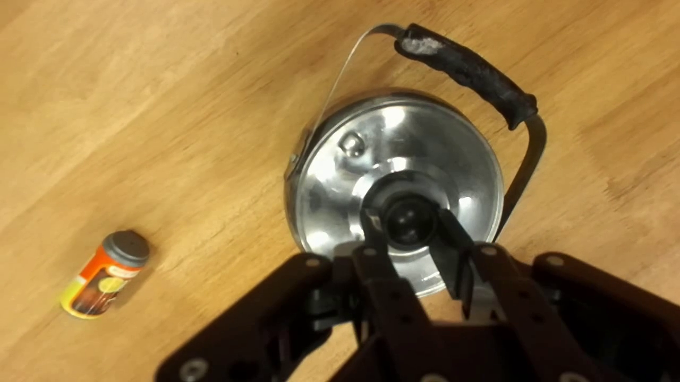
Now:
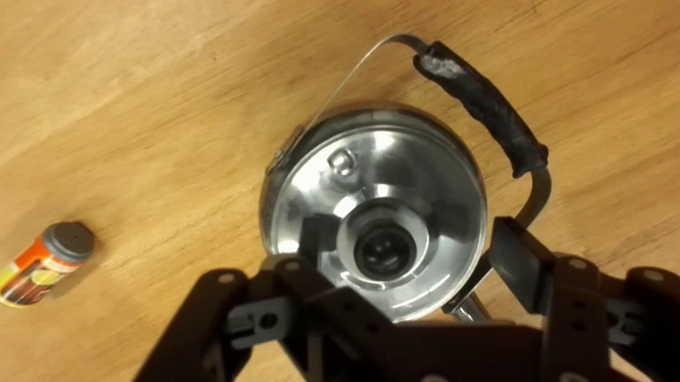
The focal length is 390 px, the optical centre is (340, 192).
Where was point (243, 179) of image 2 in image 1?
[279, 164]
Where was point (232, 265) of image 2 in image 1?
[280, 248]
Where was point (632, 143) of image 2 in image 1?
[637, 70]
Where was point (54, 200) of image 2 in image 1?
[105, 213]
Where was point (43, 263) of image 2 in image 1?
[108, 271]
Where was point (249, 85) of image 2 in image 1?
[273, 72]
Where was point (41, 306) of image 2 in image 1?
[107, 316]
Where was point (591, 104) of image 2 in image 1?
[594, 39]
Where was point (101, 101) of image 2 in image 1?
[137, 110]
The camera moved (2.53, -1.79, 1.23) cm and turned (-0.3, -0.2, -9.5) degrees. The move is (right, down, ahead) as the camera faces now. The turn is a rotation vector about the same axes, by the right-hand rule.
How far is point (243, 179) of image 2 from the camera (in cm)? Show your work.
In image 1: (279, 164)
Lens distortion: small
Without the rotation = (279, 164) rotated by (0.3, 0.2, 9.5) degrees = (286, 152)
Parallax in x = 286 − 243 = 43 px
Pixels from centre = 286 − 340 = -54 px
Depth = (focal length × move right − pixels from centre × move ahead) / parallax = (390 × 2.53 − (-54) × 1.23) / 43 = (986.7 − (-66.42)) / 43 = 1053.12 / 43 = 24.5 cm
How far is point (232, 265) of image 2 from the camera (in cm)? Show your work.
In image 1: (280, 248)
Lens distortion: small
Without the rotation = (280, 248) rotated by (0.3, 0.2, 9.5) degrees = (273, 235)
Parallax in x = 273 − 232 = 41 px
Pixels from centre = 273 − 340 = -67 px
Depth = (focal length × move right − pixels from centre × move ahead) / parallax = (390 × 2.53 − (-67) × 1.23) / 41 = (986.7 − (-82.41)) / 41 = 1069.11 / 41 = 26.1 cm
